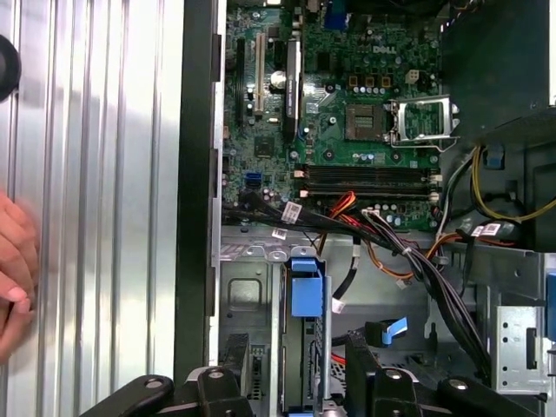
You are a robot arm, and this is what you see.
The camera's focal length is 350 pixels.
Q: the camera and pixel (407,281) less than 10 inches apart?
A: no
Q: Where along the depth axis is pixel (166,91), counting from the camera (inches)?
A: That's 15.3 inches.
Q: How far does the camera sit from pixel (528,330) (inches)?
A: Approximately 9.3 inches.
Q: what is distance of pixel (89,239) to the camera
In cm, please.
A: That's 38.2 centimeters.
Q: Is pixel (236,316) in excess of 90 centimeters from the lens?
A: no
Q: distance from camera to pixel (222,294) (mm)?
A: It's 381 millimeters away.
